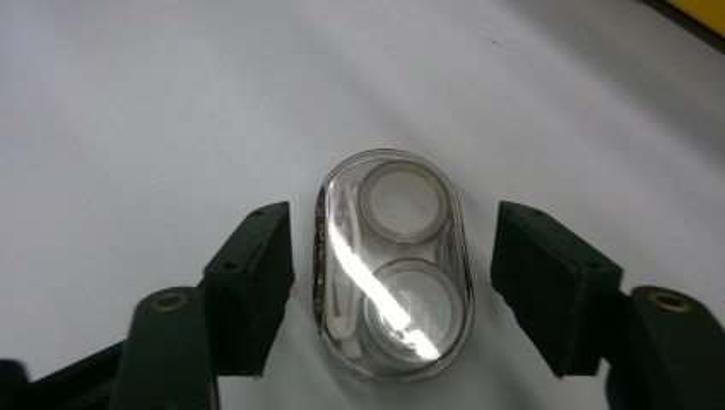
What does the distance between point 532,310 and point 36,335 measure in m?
0.127

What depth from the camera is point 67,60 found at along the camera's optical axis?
0.467ft

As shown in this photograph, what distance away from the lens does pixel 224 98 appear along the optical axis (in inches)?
5.41

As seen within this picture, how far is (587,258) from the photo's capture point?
0.067 m

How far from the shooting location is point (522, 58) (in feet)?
0.498

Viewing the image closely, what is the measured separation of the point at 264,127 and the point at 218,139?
1.6cm

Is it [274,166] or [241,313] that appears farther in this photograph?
[274,166]

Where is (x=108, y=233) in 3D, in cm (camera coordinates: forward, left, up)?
(11.3, 7.8, -0.9)

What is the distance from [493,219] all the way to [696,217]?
2.73 inches

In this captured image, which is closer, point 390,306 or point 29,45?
point 390,306

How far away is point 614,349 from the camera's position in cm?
6.3

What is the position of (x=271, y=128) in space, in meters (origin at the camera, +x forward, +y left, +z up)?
(0.132, 0.032, 0.027)

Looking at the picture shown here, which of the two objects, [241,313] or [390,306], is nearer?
[241,313]

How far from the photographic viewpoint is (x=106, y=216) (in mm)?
116

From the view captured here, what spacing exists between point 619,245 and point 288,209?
0.105 meters

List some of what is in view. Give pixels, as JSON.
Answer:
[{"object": "clear oval case", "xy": [390, 265]}]

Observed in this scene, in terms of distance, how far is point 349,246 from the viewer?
0.097 m

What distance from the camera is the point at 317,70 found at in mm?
145
